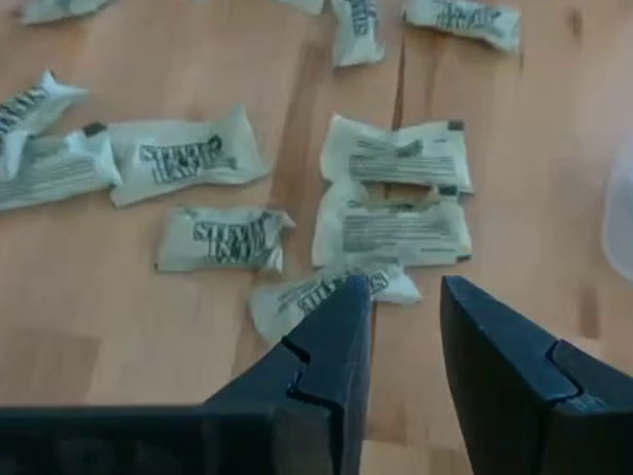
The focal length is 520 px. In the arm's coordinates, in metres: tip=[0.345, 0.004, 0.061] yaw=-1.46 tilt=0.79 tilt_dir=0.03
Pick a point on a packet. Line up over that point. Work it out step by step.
Packet: pixel (470, 19)
Spot straight below the gripper: (379, 358)
Error right in the picture ≈ 0.040 m
Error up in the picture ≈ 0.146 m
Picture right, in the arm's axes = (cos(yaw), sin(yaw)) = (cos(-1.46), sin(-1.46)) = (0.111, -0.994)
Picture up, in the arm's axes = (-sin(yaw), cos(yaw)) = (0.994, 0.111)
Move = error right × picture right + error up × picture up = 0.040 × (0.111, -0.994) + 0.146 × (0.994, 0.111) = (0.150, -0.024) m
Target = tip + move = (0.345, 0.004) + (0.150, -0.024) = (0.495, -0.020) m
Distance to move = √(0.150² + (-0.024)²) = 0.152 m
Lined up to begin with (within 0.02 m)? 0.152 ≥ 0.02, so no
